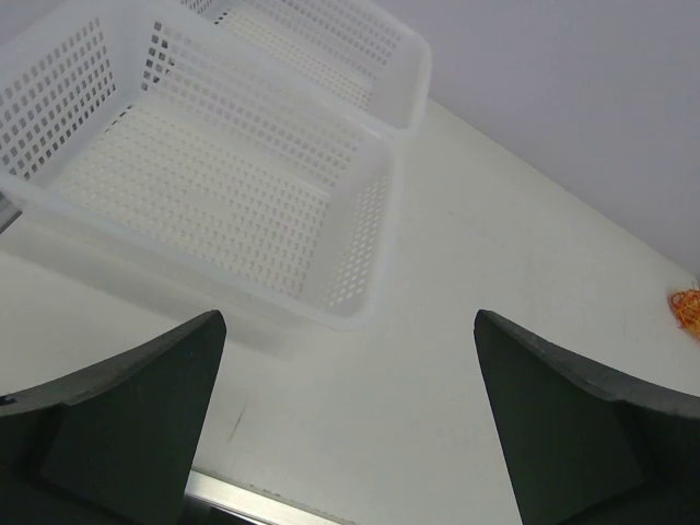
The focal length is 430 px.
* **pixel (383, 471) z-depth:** 42 cm.
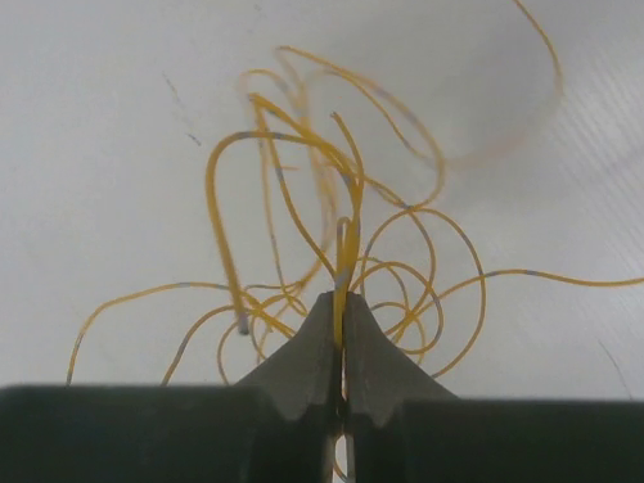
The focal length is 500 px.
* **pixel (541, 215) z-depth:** 31 cm.
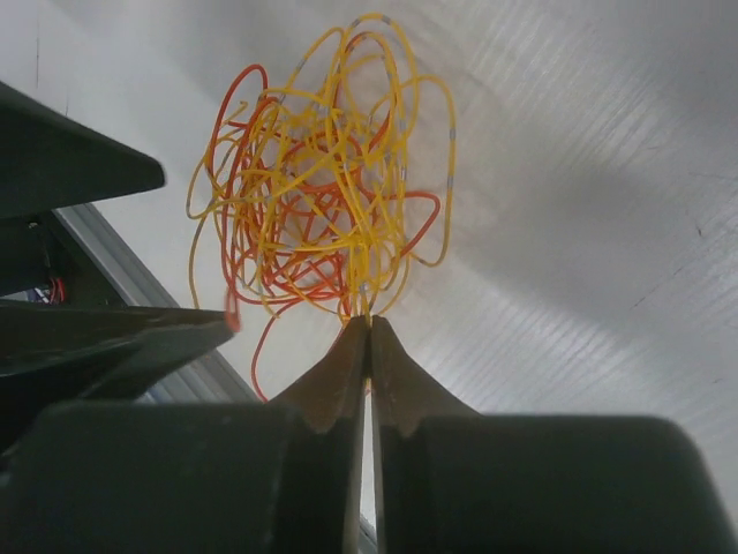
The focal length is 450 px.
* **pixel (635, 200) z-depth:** 14 cm.
